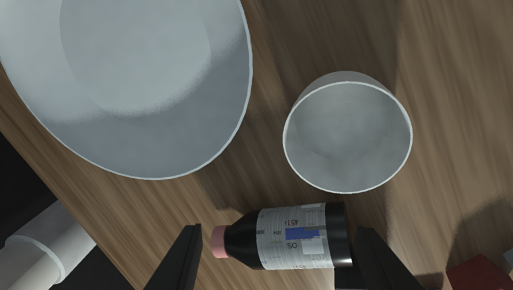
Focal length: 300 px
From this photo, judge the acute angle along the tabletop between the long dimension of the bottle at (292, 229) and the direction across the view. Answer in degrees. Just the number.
17
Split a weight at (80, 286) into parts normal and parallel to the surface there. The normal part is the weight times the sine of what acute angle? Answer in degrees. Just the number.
0
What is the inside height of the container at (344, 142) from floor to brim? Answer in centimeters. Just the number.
4.2
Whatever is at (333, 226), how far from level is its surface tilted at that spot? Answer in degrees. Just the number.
54
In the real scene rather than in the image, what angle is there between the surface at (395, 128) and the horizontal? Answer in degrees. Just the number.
84
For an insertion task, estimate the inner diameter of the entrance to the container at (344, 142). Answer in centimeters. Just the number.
8.1
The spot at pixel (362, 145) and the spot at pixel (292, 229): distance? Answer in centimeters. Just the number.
8.9
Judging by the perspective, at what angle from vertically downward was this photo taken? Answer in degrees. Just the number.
29
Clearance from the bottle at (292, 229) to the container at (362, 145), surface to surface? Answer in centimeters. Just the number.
2.6
